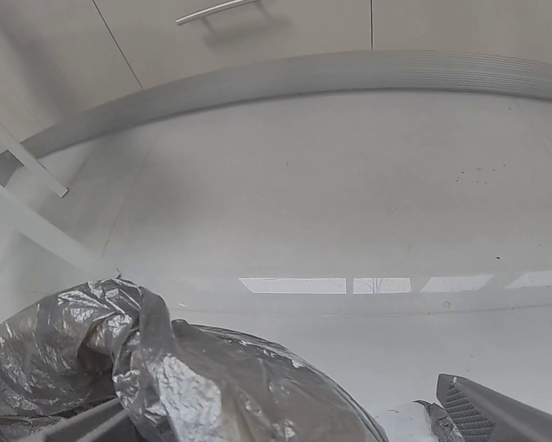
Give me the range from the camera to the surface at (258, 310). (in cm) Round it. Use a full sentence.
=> The camera sees the surface at (258, 310) at a depth of 32 centimetres.
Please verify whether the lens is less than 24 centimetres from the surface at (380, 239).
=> no
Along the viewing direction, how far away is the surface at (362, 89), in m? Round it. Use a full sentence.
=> The range from the camera to the surface at (362, 89) is 0.53 metres.
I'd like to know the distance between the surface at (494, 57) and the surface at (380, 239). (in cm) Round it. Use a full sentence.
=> Measured in 3D, the distance from the surface at (494, 57) to the surface at (380, 239) is 45 centimetres.
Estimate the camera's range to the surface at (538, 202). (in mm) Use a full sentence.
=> From the viewpoint of this photo, the surface at (538, 202) is 303 millimetres away.
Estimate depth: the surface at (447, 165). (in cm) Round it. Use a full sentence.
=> From the viewpoint of this photo, the surface at (447, 165) is 38 centimetres away.
